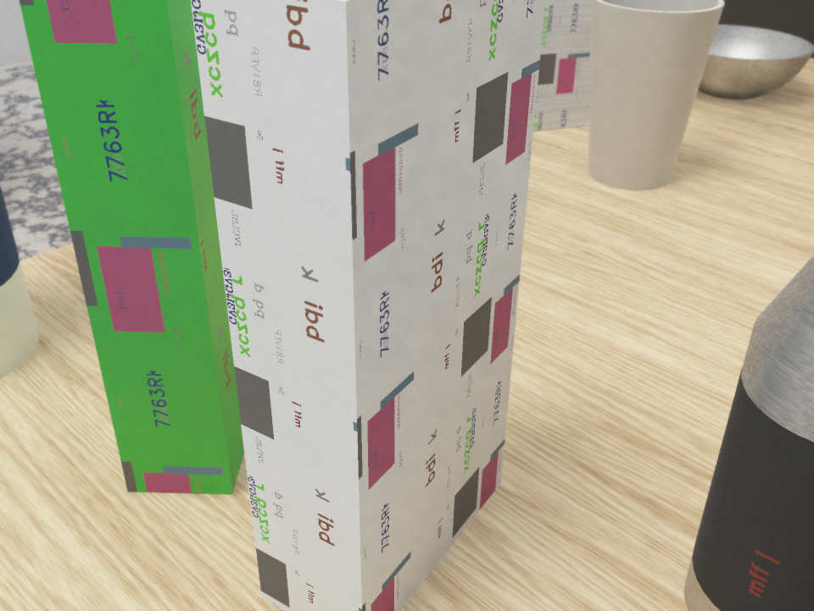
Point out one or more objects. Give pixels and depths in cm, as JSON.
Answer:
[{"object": "bowl", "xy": [752, 72], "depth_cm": 67.1}]

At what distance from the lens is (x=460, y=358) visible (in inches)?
9.67

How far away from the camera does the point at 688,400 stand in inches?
14.09

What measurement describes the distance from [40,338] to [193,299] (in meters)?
0.168

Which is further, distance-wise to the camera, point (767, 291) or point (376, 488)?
point (767, 291)

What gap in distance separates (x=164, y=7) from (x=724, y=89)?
1.925 ft

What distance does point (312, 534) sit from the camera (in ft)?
0.770

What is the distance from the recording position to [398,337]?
20.8 centimetres

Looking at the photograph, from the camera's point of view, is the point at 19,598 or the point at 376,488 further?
the point at 19,598

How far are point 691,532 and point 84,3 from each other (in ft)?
0.830

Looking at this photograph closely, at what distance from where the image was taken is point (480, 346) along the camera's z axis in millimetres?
256

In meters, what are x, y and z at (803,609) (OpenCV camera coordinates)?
(0.108, 0.083, 0.230)

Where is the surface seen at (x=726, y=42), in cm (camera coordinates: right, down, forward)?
(29.1, -23.9, 76.5)

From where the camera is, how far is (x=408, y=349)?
215 millimetres

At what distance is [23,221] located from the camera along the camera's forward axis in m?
2.223

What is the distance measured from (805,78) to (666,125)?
1.102 ft

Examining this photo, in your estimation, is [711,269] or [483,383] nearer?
[483,383]

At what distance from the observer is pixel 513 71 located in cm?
21.9
